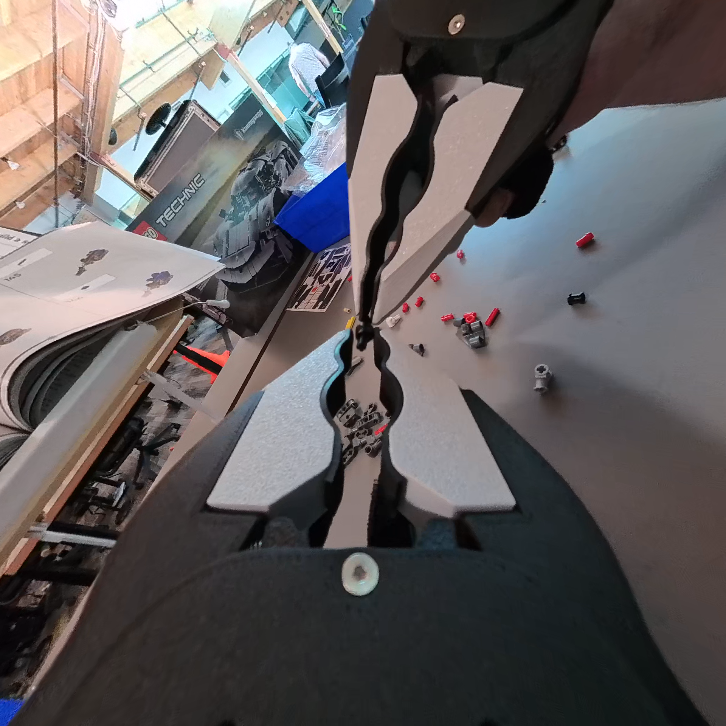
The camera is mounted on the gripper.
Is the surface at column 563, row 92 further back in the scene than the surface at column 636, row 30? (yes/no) No.
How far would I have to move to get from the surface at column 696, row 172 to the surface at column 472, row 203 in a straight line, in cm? Approx. 19.5 cm.
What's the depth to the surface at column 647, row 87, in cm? Approx. 14.5 cm.
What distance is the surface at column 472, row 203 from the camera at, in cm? Approx. 11.7 cm.
